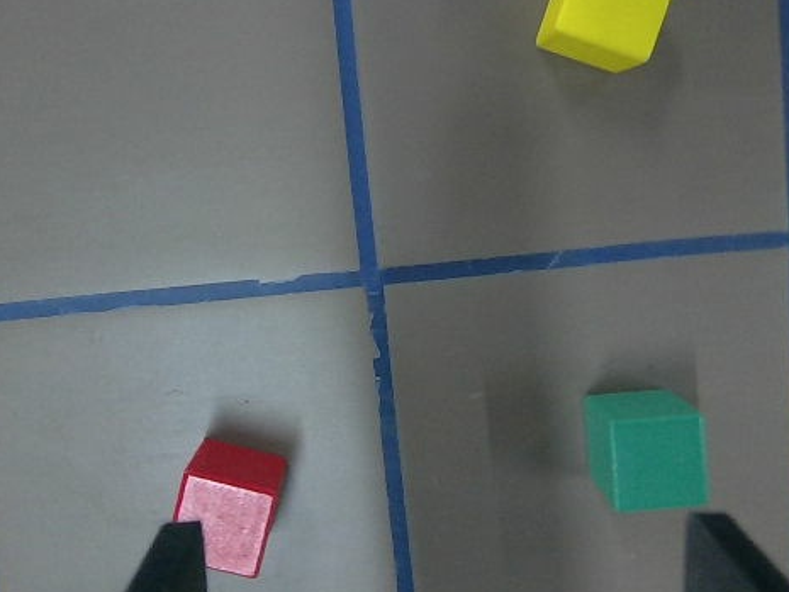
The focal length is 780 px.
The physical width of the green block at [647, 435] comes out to 6 cm.
